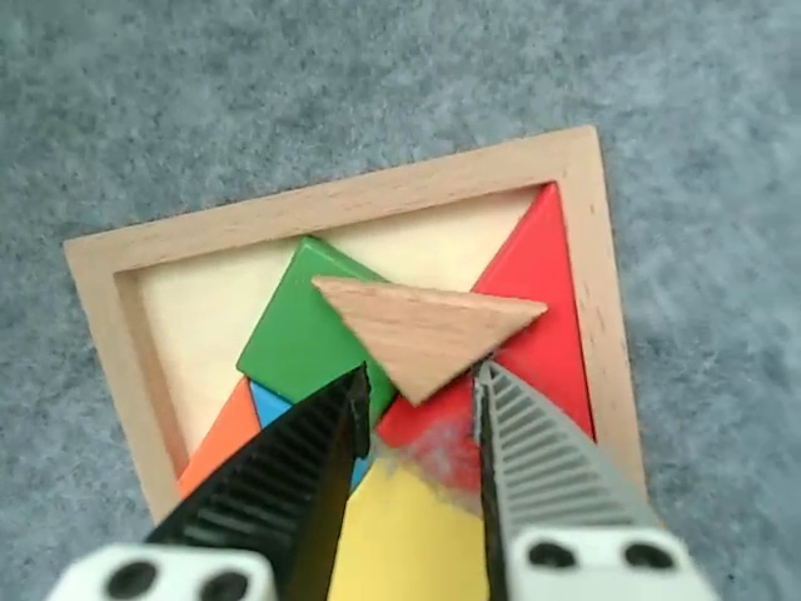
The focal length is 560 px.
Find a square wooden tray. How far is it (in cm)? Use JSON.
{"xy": [338, 200], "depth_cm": 12.2}
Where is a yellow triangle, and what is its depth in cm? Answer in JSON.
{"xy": [407, 532], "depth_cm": 13.6}
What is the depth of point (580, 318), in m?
0.12
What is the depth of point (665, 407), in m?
0.13
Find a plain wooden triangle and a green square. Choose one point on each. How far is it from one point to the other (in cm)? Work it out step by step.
Plain wooden triangle: pixel (426, 328), depth ≈ 11.5 cm
Green square: pixel (307, 332), depth ≈ 12.7 cm
Gap across the image ≈ 2.6 cm
Depth gap = 12.7 - 11.5 = 1.2 cm
Straight-line distance = √(gap across the image² + depth gap²) = √(2.6² + 1.2²) = 2.9 cm
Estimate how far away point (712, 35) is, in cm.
11.6
